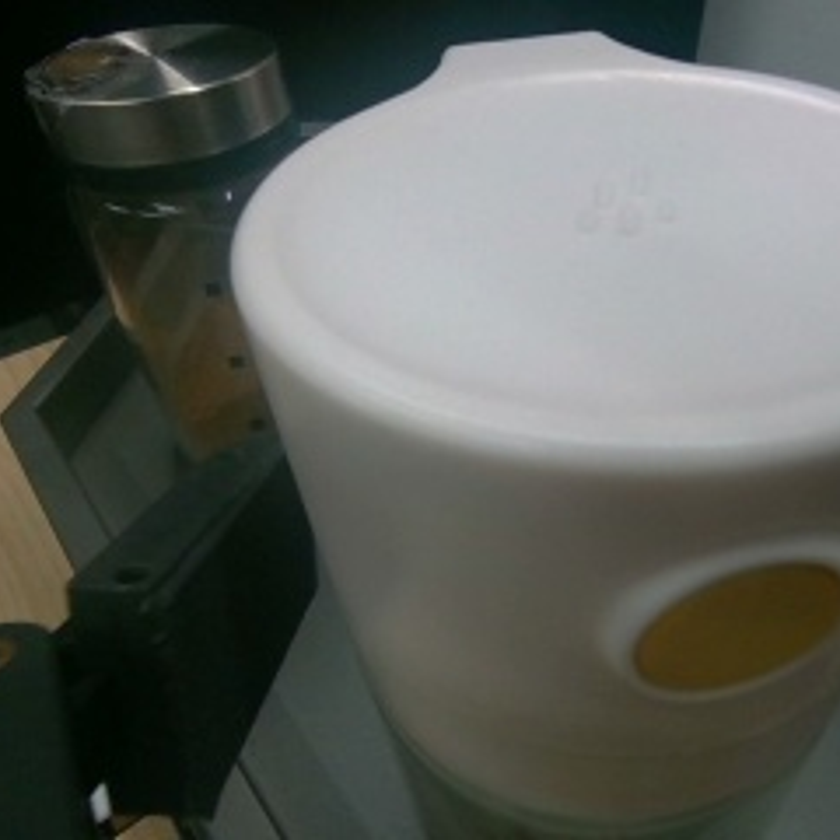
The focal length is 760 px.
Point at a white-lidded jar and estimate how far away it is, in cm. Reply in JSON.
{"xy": [638, 288], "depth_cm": 5.0}
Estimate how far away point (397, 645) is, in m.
0.06
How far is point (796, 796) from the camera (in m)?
0.15
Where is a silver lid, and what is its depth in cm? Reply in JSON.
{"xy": [148, 96], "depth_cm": 15.4}
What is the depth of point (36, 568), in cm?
32.4
